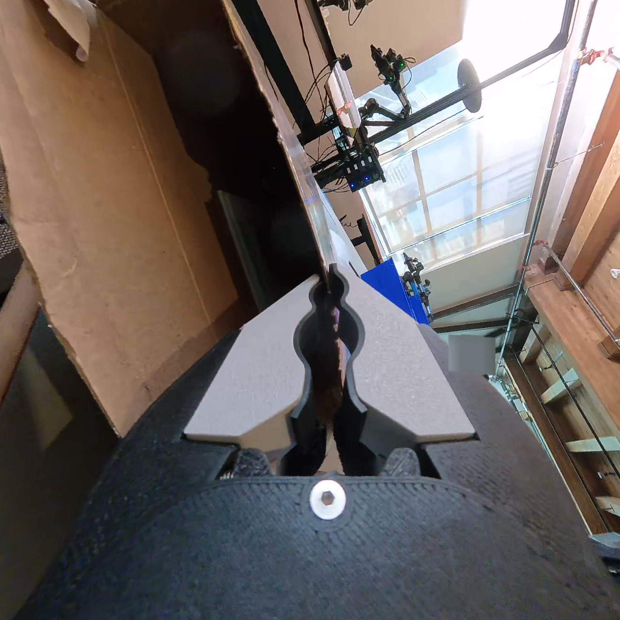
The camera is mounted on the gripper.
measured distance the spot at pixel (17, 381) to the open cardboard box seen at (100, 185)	7.1 cm
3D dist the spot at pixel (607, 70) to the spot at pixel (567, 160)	104.0 cm
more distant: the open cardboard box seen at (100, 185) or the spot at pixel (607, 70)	The spot at pixel (607, 70)
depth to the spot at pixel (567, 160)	321.0 cm
